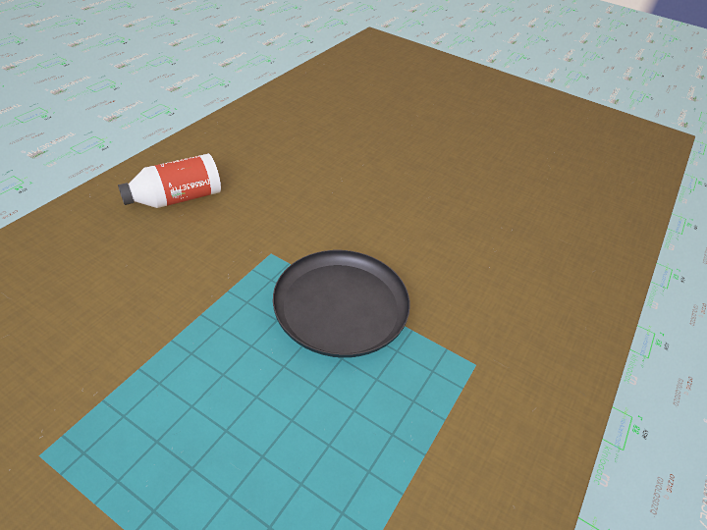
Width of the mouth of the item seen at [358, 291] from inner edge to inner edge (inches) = 6.7
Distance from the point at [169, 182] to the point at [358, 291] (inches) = 12.4
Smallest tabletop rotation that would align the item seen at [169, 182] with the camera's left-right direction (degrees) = 29
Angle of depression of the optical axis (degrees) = 45
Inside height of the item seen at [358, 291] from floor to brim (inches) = 0.6
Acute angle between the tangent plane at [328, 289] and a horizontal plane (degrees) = 0
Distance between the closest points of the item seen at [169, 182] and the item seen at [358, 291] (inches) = 7.5
